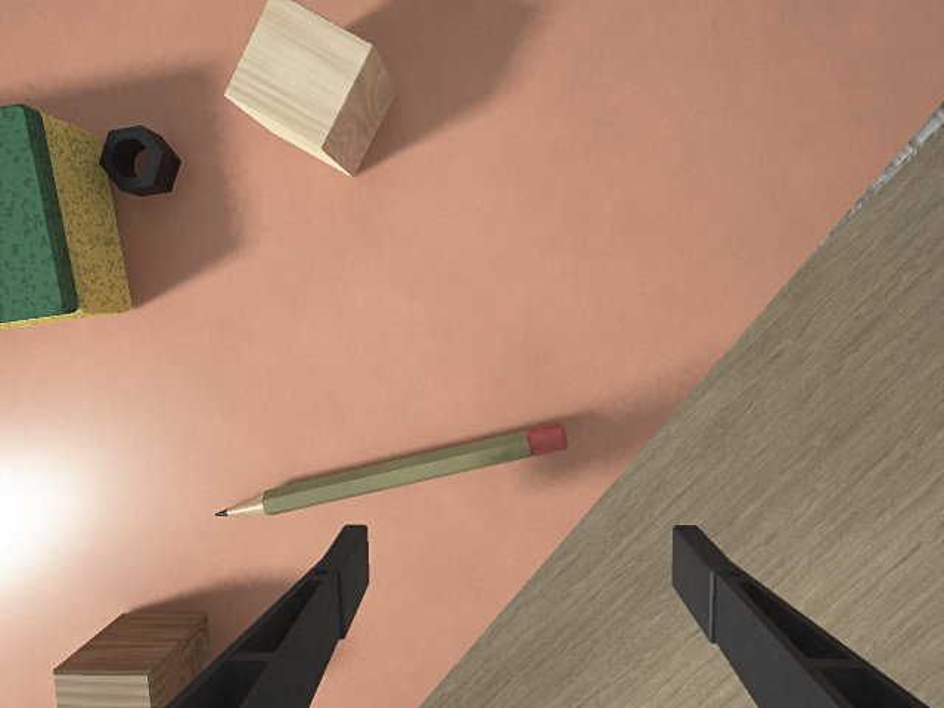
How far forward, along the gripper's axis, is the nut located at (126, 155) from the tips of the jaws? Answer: About 30 millimeters, forward only.
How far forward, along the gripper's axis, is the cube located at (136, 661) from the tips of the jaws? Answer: About 7 millimeters, forward only.
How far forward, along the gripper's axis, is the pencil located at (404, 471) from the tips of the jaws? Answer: About 24 millimeters, forward only.
